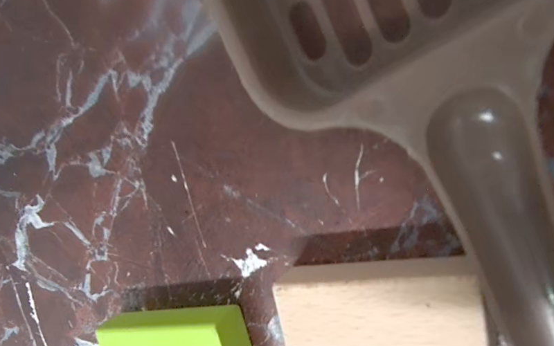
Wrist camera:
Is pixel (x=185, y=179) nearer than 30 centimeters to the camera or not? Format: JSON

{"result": true}

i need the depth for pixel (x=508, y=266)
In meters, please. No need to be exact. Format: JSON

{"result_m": 0.10}

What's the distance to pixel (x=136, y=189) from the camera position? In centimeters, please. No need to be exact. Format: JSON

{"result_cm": 17}

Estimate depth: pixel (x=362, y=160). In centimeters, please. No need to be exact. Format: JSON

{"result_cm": 13}

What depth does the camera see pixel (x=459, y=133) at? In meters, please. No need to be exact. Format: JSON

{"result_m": 0.10}

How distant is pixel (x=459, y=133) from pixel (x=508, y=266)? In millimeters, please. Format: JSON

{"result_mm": 30}

